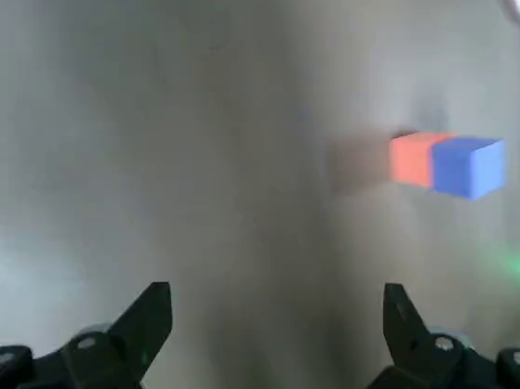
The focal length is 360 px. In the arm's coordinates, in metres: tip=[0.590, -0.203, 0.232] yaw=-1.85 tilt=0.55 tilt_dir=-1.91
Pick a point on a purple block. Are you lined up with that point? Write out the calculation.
Purple block: at (468, 163)
Where the gripper would land: (171, 191)
Gap right in the picture ≈ 0.302 m
Gap up in the picture ≈ 0.017 m
Picture right, in the arm's axes = (cos(yaw), sin(yaw)) = (cos(-1.85), sin(-1.85)) = (-0.276, -0.961)
Picture up, in the arm's axes = (-sin(yaw), cos(yaw)) = (0.961, -0.276)
Move = gap right × picture right + gap up × picture up = 0.302 × (-0.276, -0.961) + 0.017 × (0.961, -0.276) = (-0.067, -0.295) m
Target = tip + move = (0.590, -0.203) + (-0.067, -0.295) = (0.523, -0.498) m
Length of the move = √((-0.067)² + (-0.295)²) = 0.303 m
Lined up (within 0.02 m)? 0.303 ≥ 0.02, so no
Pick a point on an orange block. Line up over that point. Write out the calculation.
Orange block: at (410, 149)
Where the gripper would land: (171, 191)
Gap right in the picture ≈ 0.301 m
Gap up in the picture ≈ 0.026 m
Picture right, in the arm's axes = (cos(yaw), sin(yaw)) = (cos(-1.85), sin(-1.85)) = (-0.276, -0.961)
Picture up, in the arm's axes = (-sin(yaw), cos(yaw)) = (0.961, -0.276)
Move = gap right × picture right + gap up × picture up = 0.301 × (-0.276, -0.961) + 0.026 × (0.961, -0.276) = (-0.058, -0.296) m
Target = tip + move = (0.590, -0.203) + (-0.058, -0.296) = (0.532, -0.499) m
Length of the move = √((-0.058)² + (-0.296)²) = 0.302 m
Lined up to begin with (within 0.02 m)? 0.302 ≥ 0.02, so no
